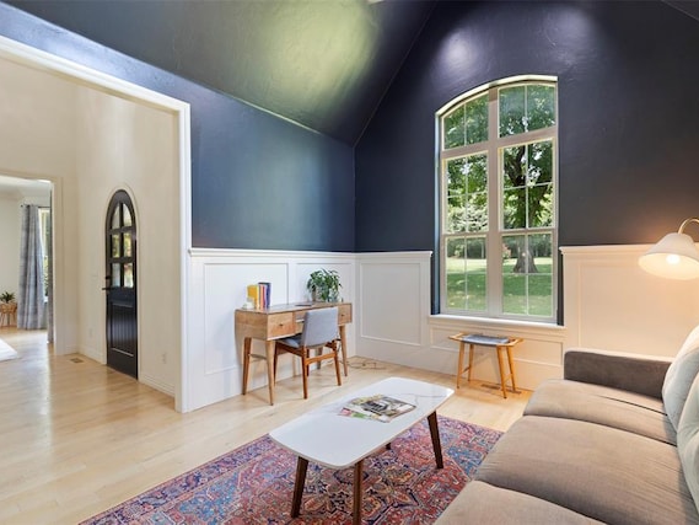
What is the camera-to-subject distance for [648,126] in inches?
110

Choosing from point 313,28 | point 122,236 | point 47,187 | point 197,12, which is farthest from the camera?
point 47,187

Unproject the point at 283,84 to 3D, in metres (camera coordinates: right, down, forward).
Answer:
(-0.61, -1.65, 3.45)

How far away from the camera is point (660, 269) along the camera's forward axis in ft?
7.61

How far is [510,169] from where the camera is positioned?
3559 mm

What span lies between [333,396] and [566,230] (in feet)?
8.02

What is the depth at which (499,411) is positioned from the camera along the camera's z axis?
2819 millimetres

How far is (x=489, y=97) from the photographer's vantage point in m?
3.68

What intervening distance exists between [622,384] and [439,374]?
6.35 feet

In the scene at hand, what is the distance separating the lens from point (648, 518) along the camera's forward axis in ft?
3.44

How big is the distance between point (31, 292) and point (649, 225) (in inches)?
343

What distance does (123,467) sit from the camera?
2.09 metres

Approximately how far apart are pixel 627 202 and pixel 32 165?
6.07 meters

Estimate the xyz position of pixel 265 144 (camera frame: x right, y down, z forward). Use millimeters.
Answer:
(-798, -1128, 3561)

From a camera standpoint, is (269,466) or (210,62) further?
(210,62)

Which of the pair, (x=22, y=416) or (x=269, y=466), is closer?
(x=269, y=466)

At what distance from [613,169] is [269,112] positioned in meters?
3.01

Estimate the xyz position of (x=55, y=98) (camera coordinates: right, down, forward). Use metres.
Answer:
(-3.58, -1.99, 4.55)

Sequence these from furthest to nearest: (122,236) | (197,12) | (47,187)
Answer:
1. (47,187)
2. (122,236)
3. (197,12)

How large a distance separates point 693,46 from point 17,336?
28.6 feet

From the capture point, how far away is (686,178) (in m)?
2.66

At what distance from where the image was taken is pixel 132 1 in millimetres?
2411

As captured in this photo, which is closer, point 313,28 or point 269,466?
point 269,466
